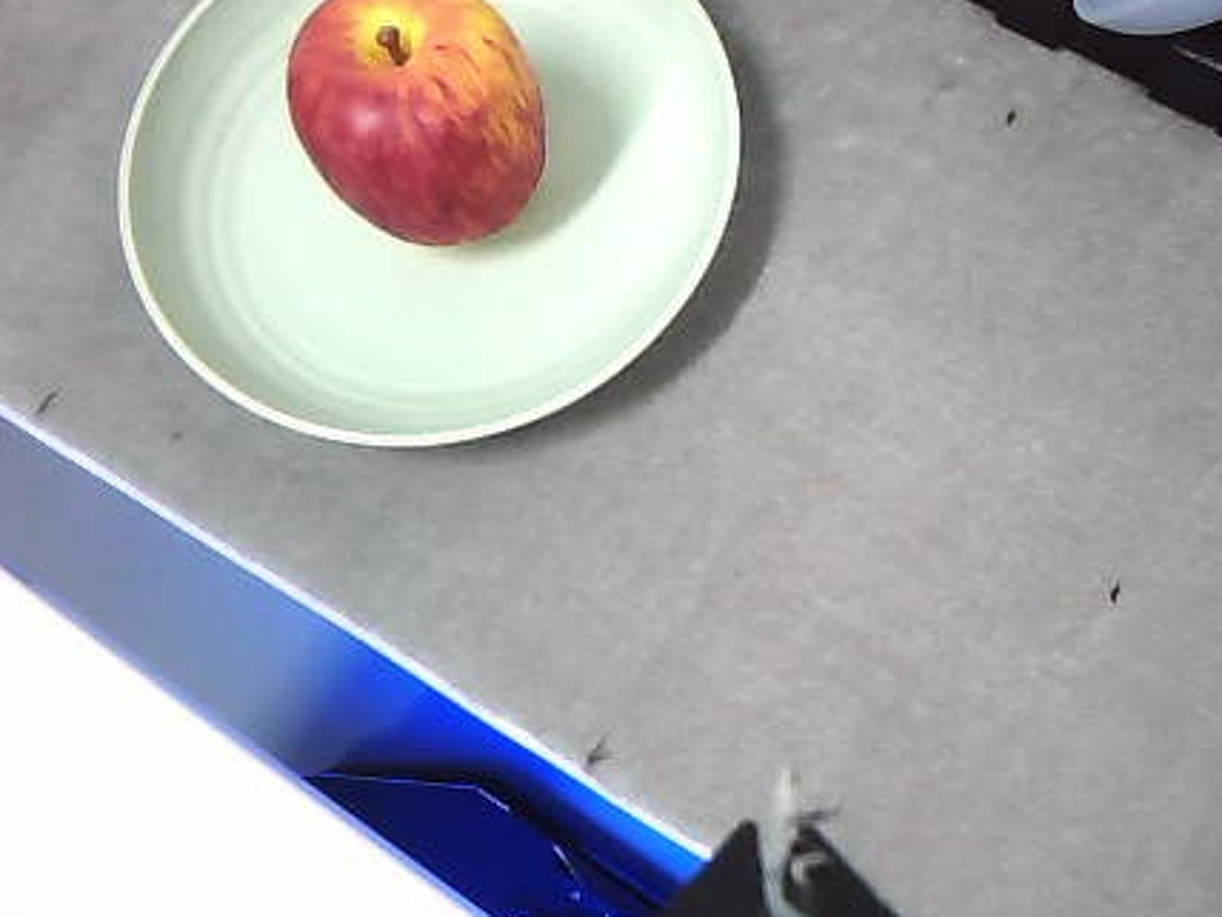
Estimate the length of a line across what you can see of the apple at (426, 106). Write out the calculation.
Actual size ≈ 6.9 cm
Opposite edges: (315, 162), (527, 56)
Size in the image = sqrt((527 - 315)^2 + (162 - 56)^2) = 237 px
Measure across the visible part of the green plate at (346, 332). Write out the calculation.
Actual size ≈ 19.4 cm
Opposite edges: (121, 185), (732, 185)
Size in the image = 732 - 121 = 611 px
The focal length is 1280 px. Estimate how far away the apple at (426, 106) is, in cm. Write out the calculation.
Depth = focal length * actual size / size in the image = 1280 * 6.9 / 237 = 37.3 cm
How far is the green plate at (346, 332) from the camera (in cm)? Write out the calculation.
Depth = focal length * actual size / size in the image = 1280 * 19.4 / 611 = 40.6 cm
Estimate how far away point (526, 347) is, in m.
0.411
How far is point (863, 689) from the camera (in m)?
0.383
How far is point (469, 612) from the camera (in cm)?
39.5
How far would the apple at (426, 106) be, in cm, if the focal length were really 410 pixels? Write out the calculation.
Depth = focal length * actual size / size in the image = 410 * 6.9 / 237 = 11.9 cm
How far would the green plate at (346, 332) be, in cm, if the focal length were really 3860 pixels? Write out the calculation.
Depth = focal length * actual size / size in the image = 3860 * 19.4 / 611 = 122.6 cm
